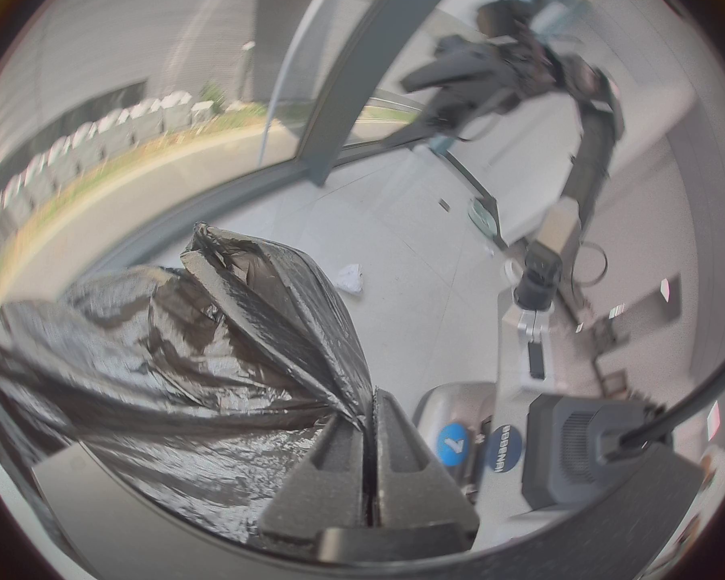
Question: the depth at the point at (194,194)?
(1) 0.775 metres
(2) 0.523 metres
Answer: 2

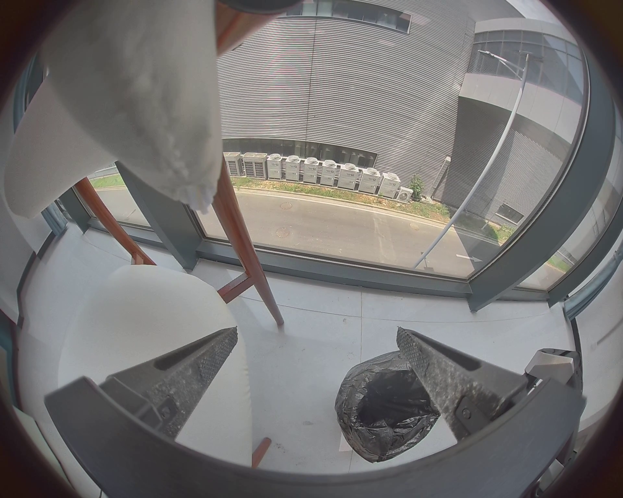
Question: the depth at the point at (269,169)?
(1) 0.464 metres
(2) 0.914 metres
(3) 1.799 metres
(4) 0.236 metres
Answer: 1

